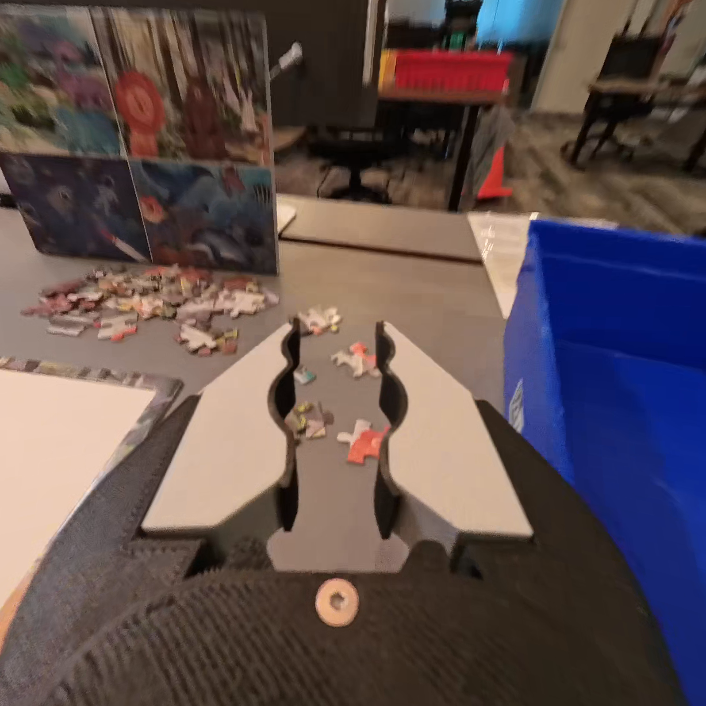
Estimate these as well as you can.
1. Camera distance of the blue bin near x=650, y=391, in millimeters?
about 285 mm
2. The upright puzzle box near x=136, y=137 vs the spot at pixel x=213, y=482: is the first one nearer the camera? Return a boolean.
false
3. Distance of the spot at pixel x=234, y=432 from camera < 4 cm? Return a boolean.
false
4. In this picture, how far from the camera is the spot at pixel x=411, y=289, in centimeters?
about 39.3 cm
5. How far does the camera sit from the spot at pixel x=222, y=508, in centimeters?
about 6.5 cm
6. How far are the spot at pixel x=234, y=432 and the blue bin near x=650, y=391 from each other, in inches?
about 12.9 in
